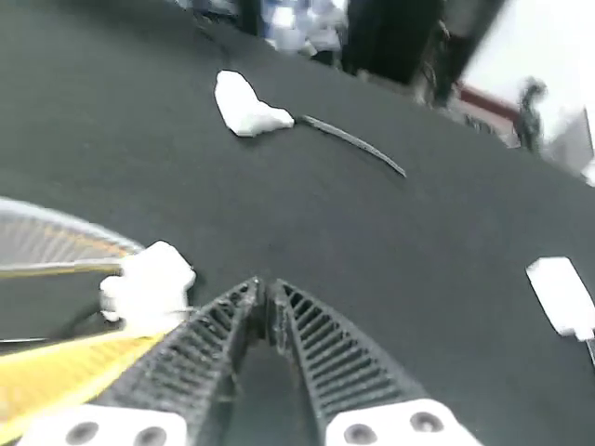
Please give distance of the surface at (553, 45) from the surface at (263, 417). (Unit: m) 1.590 m
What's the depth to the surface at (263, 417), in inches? 9.7 in
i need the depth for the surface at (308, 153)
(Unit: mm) 374 mm
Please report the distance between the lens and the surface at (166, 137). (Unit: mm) 356 mm
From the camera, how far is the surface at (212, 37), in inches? 17.7 in
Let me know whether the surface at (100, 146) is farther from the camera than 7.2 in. yes
